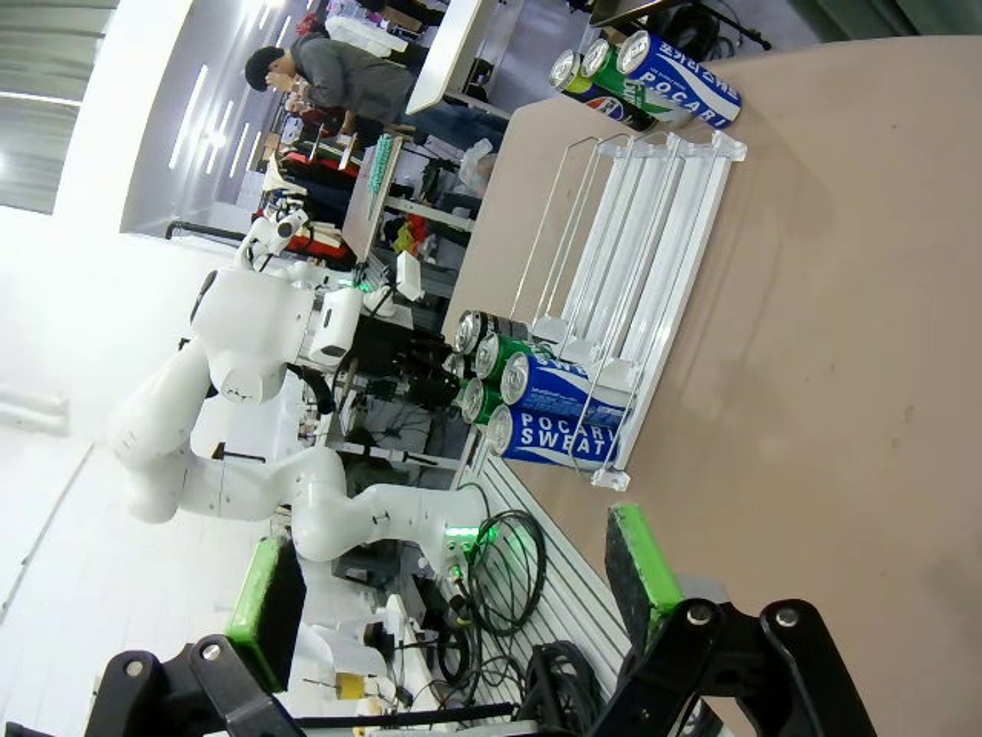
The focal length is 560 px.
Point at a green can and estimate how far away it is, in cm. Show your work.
Location: (482, 399)
Opposite edges: (468, 421), (489, 387)
Size in the image = sqrt((489 - 468)^2 + (421 - 387)^2) = 40 px
Real size: about 4.6 cm
Distance from the camera = focal length * real size / size in the image = 560 * 4.6 / 40 = 64.4 cm
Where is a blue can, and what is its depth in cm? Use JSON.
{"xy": [649, 60], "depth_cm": 45.0}
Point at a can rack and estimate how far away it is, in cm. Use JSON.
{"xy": [616, 326], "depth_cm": 62.6}
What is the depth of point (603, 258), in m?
0.68
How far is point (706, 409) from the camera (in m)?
0.49
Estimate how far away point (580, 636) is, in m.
0.80
